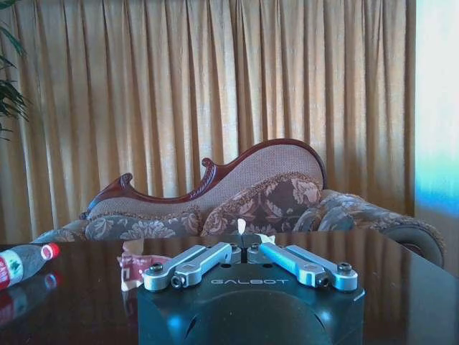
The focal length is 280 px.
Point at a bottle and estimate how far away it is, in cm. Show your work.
Pixel: (21, 261)
Opposite edges: (19, 246), (32, 275)
Size in the image = √((32 - 19)² + (275 - 246)²) = 32 px
Real size ≈ 6.2 cm
Distance = focal length × real size / size in the image = 280 × 6.2 / 32 = 54.2 cm
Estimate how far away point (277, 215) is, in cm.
163.5
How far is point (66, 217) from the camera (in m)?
2.495
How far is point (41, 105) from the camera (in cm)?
240.2
